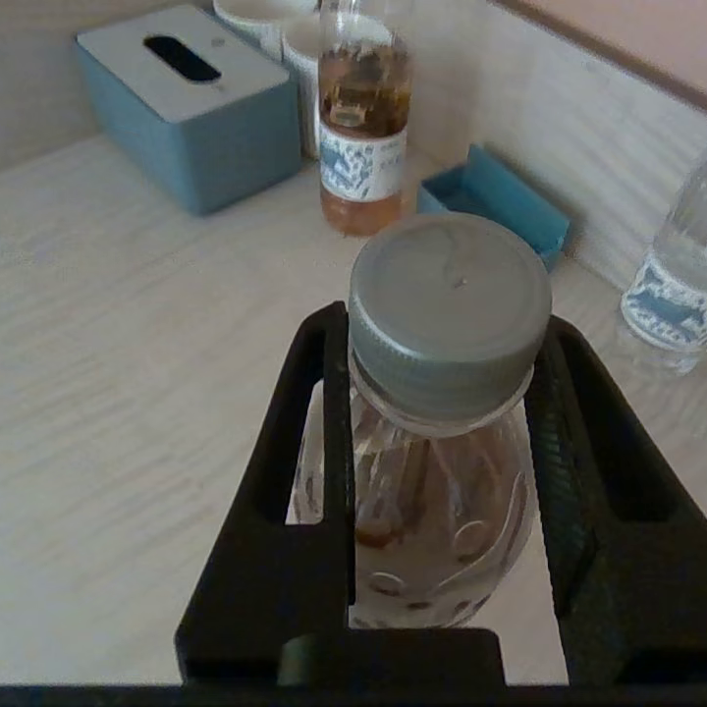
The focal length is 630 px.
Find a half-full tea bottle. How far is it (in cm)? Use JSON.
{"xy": [362, 129], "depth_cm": 42.6}
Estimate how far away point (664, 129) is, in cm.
38.6
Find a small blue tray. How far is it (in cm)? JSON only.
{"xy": [495, 200], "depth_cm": 49.1}
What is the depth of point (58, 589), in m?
0.33
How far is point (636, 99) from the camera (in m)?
0.39
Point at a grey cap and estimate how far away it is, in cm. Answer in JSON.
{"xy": [449, 303], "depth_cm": 10.8}
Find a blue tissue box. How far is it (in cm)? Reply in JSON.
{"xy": [190, 104], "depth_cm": 45.1}
